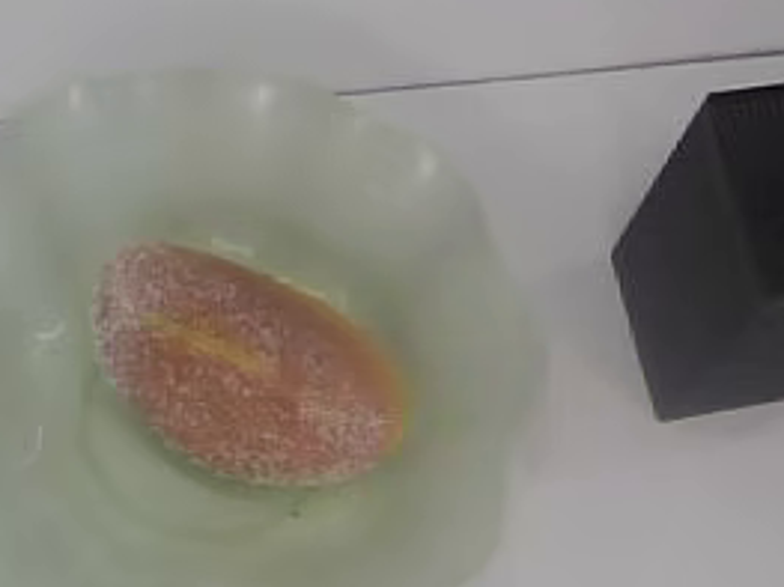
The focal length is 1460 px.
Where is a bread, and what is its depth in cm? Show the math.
Position in the image: (239, 365)
Edges: (96, 310), (399, 443)
Apparent size = √((399 − 96)² + (443 − 310)²) = 331 px
Actual size ≈ 11.0 cm
Depth = focal length × actual size ÷ apparent size = 1460 × 11.0 ÷ 331 = 48.5 cm
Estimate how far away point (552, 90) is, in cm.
58.1
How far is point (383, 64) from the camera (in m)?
0.577
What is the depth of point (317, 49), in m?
0.577
